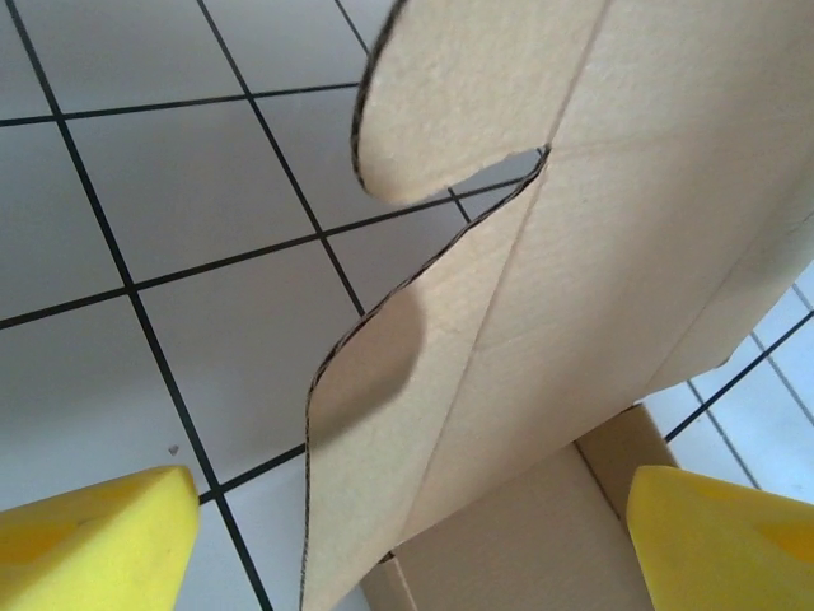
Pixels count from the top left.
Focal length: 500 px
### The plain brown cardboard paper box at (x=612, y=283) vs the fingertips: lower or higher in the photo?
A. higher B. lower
A

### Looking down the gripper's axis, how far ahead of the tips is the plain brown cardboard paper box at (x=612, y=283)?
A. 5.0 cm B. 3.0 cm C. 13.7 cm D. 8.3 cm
A

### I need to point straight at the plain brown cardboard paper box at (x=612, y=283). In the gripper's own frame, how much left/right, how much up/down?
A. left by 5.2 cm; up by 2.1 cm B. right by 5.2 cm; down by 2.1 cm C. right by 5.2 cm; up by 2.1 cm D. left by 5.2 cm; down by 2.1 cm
C

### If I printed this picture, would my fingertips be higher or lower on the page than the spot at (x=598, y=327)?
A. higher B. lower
B

